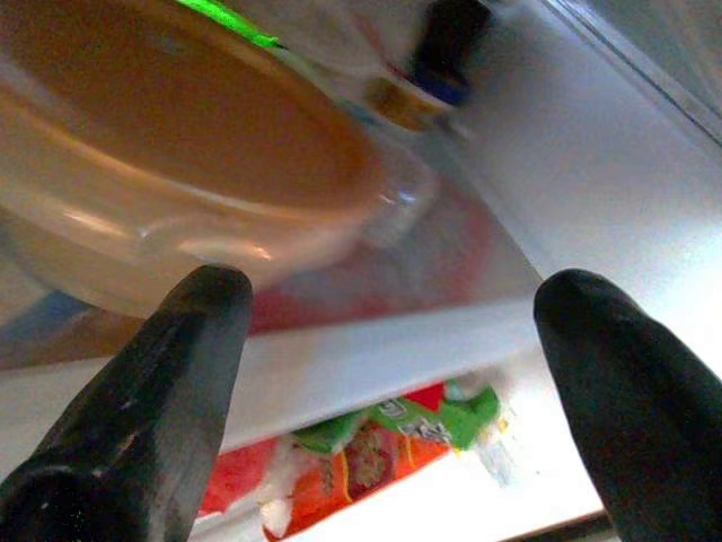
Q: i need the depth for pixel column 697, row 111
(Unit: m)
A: 0.327
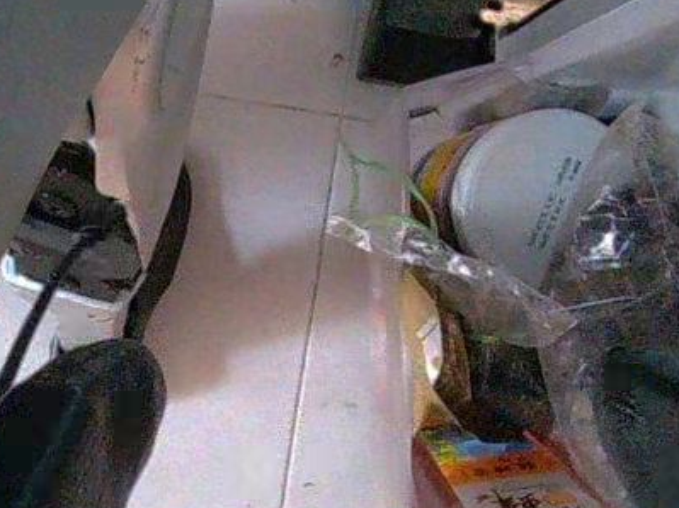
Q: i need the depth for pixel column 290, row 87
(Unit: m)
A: 0.554
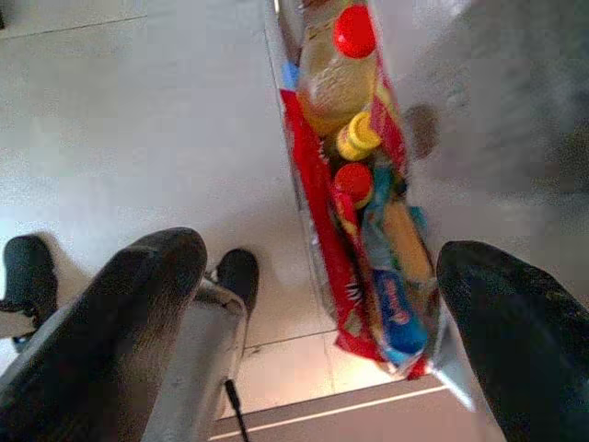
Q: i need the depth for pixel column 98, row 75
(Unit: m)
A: 0.626
